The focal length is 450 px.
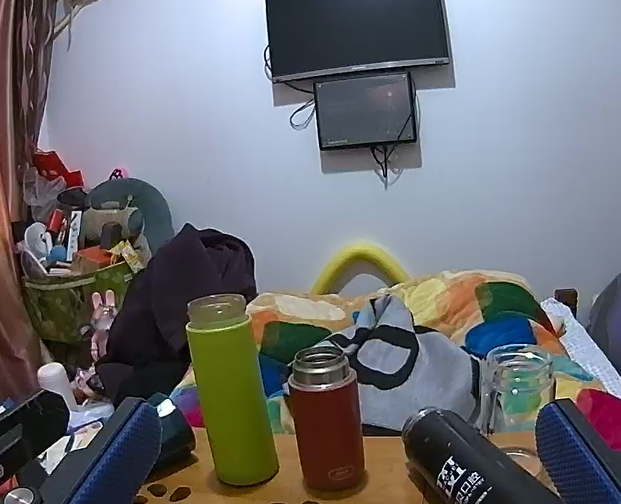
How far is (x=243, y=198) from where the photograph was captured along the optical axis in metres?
2.02

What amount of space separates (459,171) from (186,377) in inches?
54.65

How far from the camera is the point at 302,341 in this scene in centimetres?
97.9

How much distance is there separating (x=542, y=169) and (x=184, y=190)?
5.304ft

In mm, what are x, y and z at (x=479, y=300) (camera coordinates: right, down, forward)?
(392, 110, 988)

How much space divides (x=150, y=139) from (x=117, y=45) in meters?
0.58

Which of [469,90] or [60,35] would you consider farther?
[60,35]

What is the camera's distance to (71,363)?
1.93m

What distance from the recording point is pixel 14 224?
6.230ft

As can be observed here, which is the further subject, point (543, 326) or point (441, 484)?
point (543, 326)

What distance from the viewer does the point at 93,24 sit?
2024mm

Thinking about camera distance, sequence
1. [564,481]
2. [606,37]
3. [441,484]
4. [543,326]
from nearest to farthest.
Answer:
[564,481]
[441,484]
[543,326]
[606,37]

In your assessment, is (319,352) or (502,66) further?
(502,66)

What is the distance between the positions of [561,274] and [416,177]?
0.78 m

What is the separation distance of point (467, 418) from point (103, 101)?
2.24m

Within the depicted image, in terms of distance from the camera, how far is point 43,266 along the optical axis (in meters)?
1.82

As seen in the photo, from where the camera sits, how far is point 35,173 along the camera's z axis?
2.01m

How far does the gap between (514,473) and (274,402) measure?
1.651ft

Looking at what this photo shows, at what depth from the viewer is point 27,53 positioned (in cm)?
189.9

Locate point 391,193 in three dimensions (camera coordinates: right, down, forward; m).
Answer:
(0.340, -0.249, 1.865)

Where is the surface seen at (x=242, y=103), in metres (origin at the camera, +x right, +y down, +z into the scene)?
(-0.312, -0.667, 1.929)

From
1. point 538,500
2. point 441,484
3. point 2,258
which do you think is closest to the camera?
point 538,500

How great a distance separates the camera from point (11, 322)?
5.524 ft
